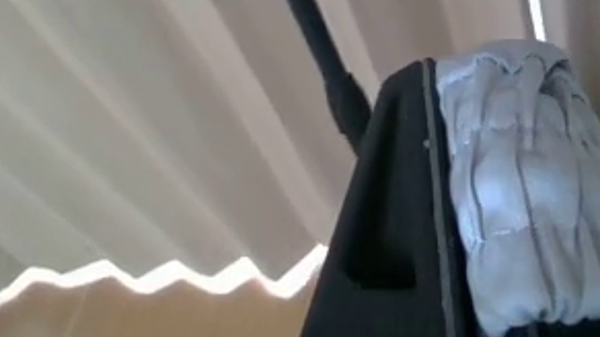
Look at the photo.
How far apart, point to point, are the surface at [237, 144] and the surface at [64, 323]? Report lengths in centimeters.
78.9 cm
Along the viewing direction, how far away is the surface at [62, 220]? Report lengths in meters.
1.343 m
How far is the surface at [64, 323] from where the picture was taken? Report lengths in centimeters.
159.3 cm
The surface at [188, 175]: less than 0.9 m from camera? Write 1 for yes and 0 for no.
0
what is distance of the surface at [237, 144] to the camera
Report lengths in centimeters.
103.5 cm
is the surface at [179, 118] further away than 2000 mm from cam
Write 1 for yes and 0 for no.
0
